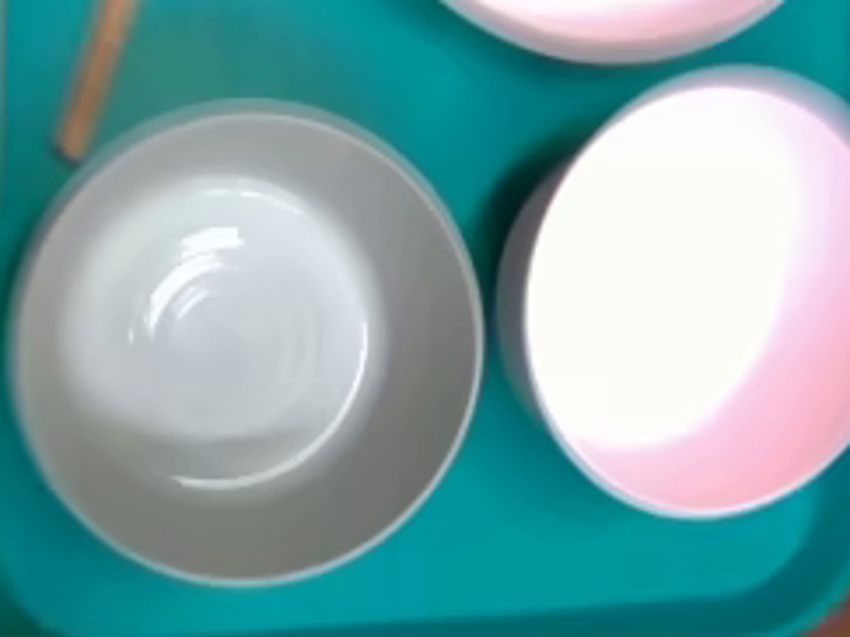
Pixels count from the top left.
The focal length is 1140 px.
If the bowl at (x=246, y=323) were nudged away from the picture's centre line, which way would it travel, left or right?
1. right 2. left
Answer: 2.
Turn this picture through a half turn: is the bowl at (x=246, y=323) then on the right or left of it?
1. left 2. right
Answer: 2.
